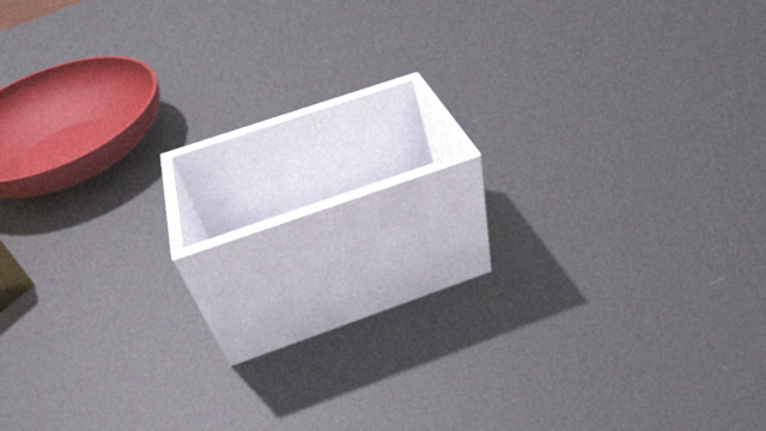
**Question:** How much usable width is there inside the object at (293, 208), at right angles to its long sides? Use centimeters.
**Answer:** 8

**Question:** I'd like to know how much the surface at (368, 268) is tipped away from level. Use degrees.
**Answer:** 90

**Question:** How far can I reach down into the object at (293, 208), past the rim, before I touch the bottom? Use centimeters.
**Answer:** 8

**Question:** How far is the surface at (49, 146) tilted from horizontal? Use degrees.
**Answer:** 0

